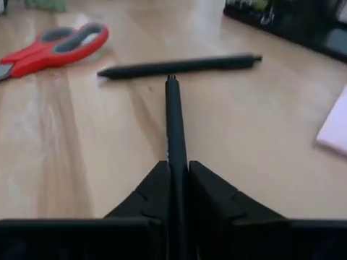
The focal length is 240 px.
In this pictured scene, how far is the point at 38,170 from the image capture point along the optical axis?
11.0 cm

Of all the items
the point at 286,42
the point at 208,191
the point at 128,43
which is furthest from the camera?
the point at 286,42

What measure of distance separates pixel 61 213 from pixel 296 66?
21.7 cm

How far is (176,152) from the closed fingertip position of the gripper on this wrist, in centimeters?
0.9

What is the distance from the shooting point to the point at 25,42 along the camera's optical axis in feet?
0.749

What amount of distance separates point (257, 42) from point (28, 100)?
22.6cm

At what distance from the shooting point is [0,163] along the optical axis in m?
0.111

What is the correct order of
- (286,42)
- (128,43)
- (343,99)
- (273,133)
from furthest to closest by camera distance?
(286,42)
(128,43)
(343,99)
(273,133)

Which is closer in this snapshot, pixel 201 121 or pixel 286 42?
pixel 201 121

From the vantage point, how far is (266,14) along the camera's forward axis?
0.293m

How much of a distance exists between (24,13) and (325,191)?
0.381 m

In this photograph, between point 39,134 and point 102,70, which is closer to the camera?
point 39,134

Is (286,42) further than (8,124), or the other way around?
(286,42)

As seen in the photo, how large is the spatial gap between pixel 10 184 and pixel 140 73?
4.61 inches

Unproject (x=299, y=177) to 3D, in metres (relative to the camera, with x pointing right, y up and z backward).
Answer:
(0.061, -0.023, -0.119)

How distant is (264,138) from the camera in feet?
0.455

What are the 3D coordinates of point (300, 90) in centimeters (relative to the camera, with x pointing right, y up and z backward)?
(9.5, 3.0, -18.4)

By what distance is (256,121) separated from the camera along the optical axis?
15.1cm

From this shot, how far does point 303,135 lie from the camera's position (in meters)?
0.144

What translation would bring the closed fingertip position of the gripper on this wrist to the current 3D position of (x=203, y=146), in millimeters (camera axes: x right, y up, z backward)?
(14, 10, -21)

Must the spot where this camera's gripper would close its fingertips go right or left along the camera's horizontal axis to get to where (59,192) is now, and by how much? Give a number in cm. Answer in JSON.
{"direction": "left", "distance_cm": 5.3}

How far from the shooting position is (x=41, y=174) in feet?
0.354

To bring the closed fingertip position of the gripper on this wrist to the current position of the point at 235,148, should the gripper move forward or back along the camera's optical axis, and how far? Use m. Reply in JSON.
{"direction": "forward", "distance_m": 0.021}

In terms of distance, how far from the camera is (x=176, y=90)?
0.503ft

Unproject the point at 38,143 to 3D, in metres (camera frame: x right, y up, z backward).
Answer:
(-0.075, -0.008, -0.123)

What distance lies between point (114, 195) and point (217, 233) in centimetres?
5.2

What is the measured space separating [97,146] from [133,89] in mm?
61
